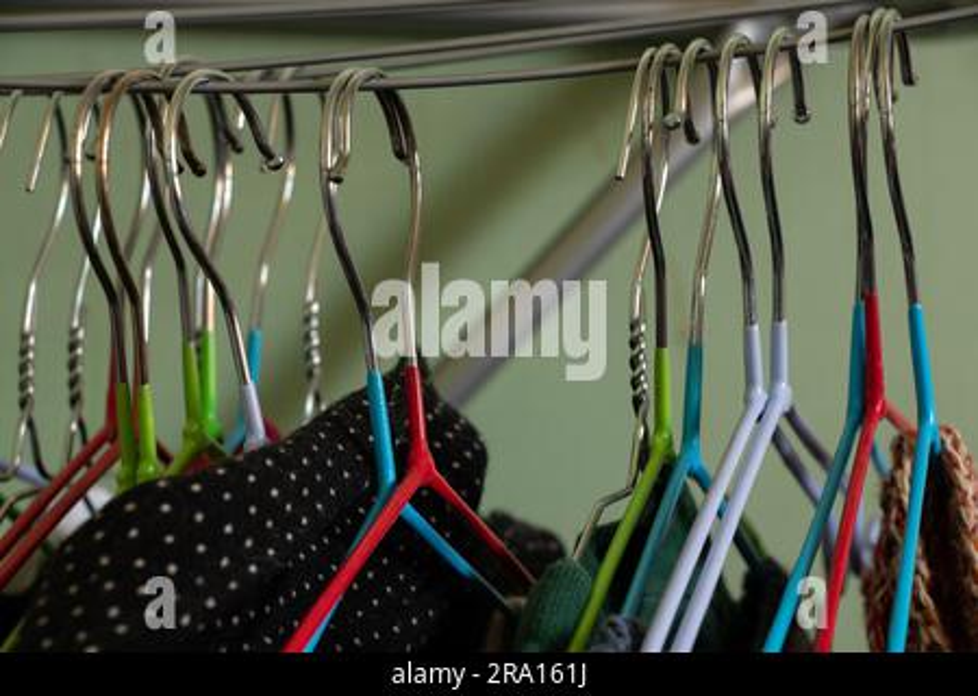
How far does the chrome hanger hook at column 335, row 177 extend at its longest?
close to 3.7 in

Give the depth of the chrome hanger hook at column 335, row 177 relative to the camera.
23.7 in, roughly.

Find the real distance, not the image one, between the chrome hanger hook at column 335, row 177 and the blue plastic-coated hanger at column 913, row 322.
Roughly 7.4 in.

